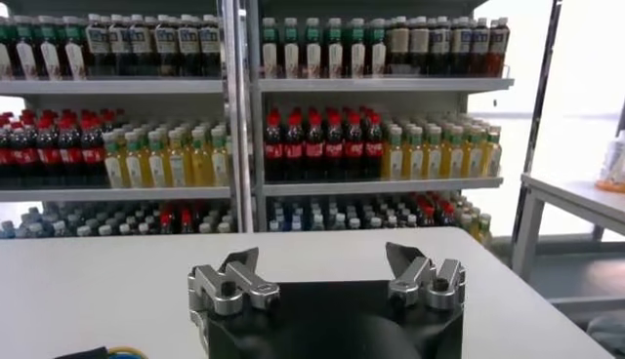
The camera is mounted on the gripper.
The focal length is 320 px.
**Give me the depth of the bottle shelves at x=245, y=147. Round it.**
The depth is 100 cm.

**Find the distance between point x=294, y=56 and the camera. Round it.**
Close to 108 cm.

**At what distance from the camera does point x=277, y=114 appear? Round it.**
Its depth is about 117 cm.

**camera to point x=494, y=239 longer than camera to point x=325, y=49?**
yes

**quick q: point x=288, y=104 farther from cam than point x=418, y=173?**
yes

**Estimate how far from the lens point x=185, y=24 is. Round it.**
Its depth is about 105 cm.

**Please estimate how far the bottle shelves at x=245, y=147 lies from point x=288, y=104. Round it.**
Close to 48 cm.

